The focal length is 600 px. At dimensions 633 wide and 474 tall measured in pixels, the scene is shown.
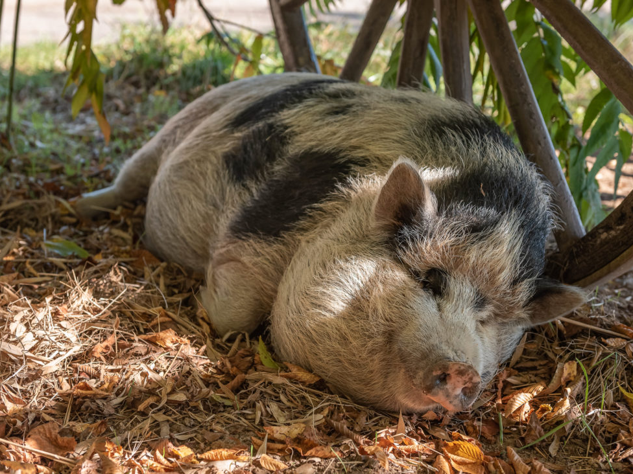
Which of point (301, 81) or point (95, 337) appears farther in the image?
point (301, 81)

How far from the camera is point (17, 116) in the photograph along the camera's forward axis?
5.50 metres

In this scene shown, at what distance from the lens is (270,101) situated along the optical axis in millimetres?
3172

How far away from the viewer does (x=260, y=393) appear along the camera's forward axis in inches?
95.1

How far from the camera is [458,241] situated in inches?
88.4

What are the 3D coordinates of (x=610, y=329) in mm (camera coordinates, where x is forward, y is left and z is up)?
(2795, -1367, -432)

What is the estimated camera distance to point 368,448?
2094mm

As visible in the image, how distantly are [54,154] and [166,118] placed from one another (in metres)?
1.22

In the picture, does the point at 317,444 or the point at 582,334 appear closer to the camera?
the point at 317,444

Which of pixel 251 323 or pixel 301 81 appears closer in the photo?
pixel 251 323

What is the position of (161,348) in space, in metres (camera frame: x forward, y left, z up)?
(2.63, 0.67, -0.49)

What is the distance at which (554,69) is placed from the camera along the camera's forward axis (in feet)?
10.3

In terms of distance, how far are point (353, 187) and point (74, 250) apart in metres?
1.75

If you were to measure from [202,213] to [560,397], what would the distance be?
6.16ft

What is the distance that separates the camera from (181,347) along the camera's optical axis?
2629 mm

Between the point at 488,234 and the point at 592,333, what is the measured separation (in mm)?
939

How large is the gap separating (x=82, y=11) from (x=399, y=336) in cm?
249

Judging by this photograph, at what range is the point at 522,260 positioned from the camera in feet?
7.67

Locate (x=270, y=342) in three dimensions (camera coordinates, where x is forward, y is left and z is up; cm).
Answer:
(280, 21, -49)

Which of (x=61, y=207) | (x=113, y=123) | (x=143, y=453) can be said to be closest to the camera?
(x=143, y=453)

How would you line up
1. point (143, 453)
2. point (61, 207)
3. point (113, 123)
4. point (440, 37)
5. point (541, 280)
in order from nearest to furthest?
point (143, 453)
point (541, 280)
point (440, 37)
point (61, 207)
point (113, 123)

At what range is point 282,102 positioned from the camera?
10.1ft

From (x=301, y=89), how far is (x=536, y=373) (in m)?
1.80
